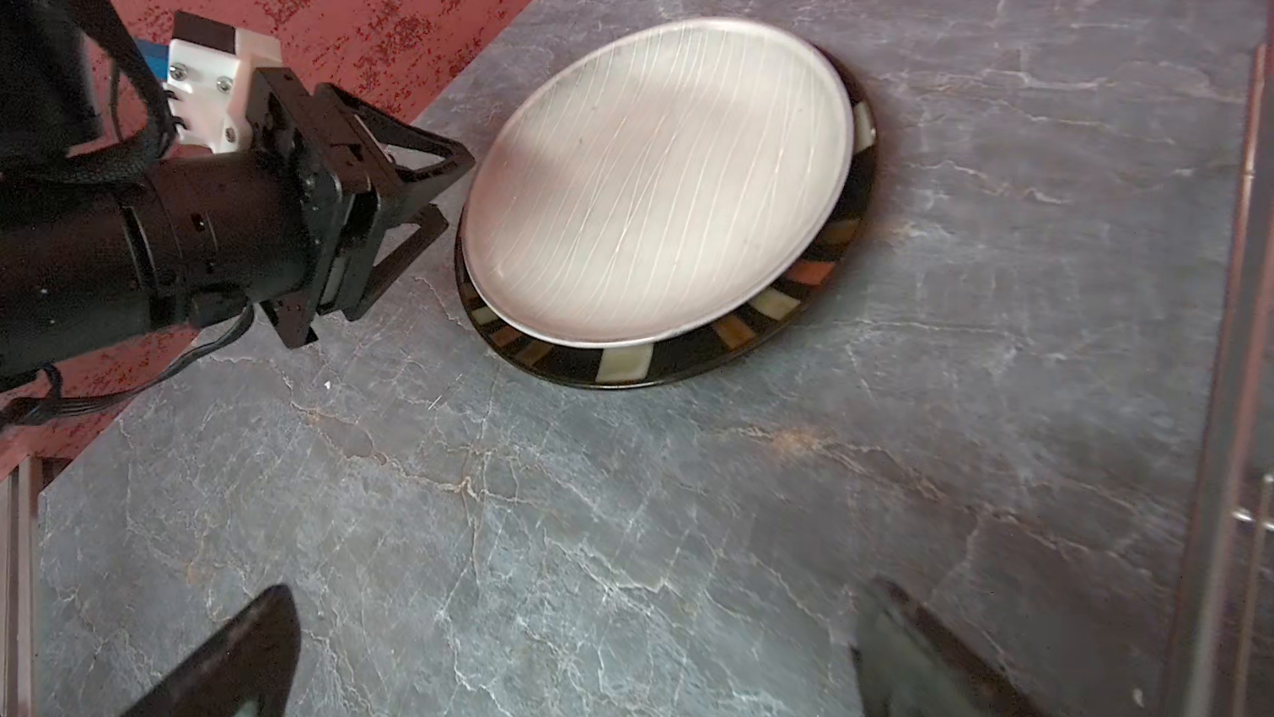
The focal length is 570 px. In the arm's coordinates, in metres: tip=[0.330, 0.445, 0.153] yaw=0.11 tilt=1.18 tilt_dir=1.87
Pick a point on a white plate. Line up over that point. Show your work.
White plate: pixel (658, 182)
Spot straight below the gripper: (728, 703)
Gap right in the picture ≈ 0.009 m, after correcting for the viewing angle (in raw pixels, the point is left of the landing spot)
Gap up in the picture ≈ 0.209 m
Picture right, in the arm's axes = (cos(yaw), sin(yaw)) = (cos(0.11), sin(0.11)) = (0.994, 0.110)
Picture up, in the arm's axes = (-sin(yaw), cos(yaw)) = (-0.110, 0.994)
Move = gap right × picture right + gap up × picture up = 0.009 × (0.994, 0.110) + 0.209 × (-0.110, 0.994) = (-0.014, 0.209) m
New position = tip + move = (0.330, 0.445) + (-0.014, 0.209) = (0.316, 0.654) m
Distance to move = √((-0.014)² + 0.209²) = 0.209 m
Lined up already (within 0.02 m)? 0.209 ≥ 0.02, so no
